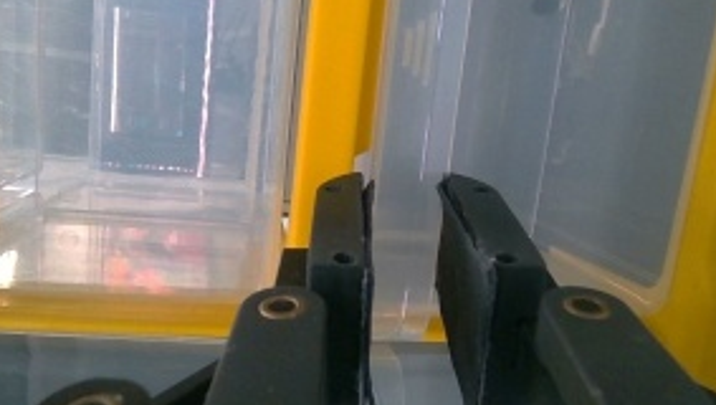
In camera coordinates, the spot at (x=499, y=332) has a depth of 8 cm.
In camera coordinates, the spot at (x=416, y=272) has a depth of 10 cm.
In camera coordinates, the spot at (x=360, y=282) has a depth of 7 cm.
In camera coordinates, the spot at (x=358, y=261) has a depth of 7 cm.
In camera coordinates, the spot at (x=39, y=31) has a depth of 15 cm.
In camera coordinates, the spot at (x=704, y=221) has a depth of 13 cm.
